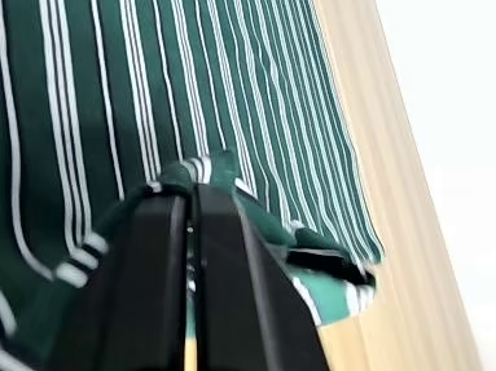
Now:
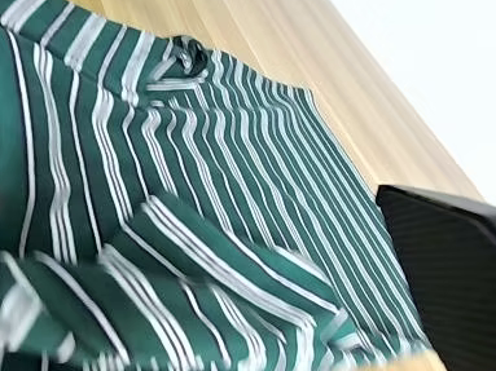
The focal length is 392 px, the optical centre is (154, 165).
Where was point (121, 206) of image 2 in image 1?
out of view
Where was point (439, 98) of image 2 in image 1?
[416, 40]
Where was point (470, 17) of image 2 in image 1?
out of view
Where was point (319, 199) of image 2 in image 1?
[287, 86]
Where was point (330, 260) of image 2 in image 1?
[282, 151]
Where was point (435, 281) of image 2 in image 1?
on the gripper
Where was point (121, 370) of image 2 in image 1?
moved
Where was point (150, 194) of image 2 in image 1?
out of view
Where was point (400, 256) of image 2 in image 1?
on the gripper
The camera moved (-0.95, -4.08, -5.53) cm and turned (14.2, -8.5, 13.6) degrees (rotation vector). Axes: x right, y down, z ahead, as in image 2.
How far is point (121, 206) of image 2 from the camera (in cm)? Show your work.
In image 1: out of view, so can't triangulate
Depth ~ 19.0 cm
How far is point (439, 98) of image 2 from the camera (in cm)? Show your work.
In image 1: (416, 40)
Lens distortion: small
With the camera's turn undone = (416, 40) rotated by (-14.2, 8.5, -13.6) degrees = (458, 66)
Shift in y = 66 - 98 = -32 px
Pixels from centre = 66 - 165 = -99 px
Depth = (focal length * move down - pixels from centre * move ahead) / shift = (392 * (-4.08) - (-99) * (-5.53)) / (-32) = (-1599.36 - 547.47) / (-32) = -2146.83 / (-32) = 67.1 cm
